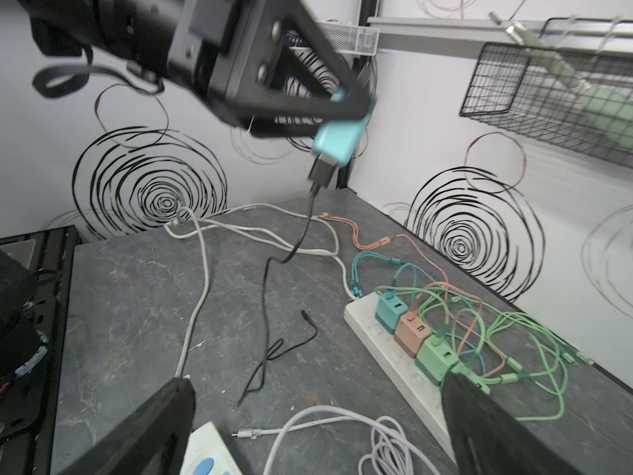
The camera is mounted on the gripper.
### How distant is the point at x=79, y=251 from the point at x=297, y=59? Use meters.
I get 0.578 m.

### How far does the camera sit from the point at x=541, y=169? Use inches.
The depth is 19.3 in.

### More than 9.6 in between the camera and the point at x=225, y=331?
Yes.

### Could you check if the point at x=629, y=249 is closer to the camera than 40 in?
Yes.

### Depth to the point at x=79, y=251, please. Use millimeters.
The camera is 522 mm from the point at x=79, y=251.

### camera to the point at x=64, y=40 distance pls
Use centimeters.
I'd say 17.1 cm.

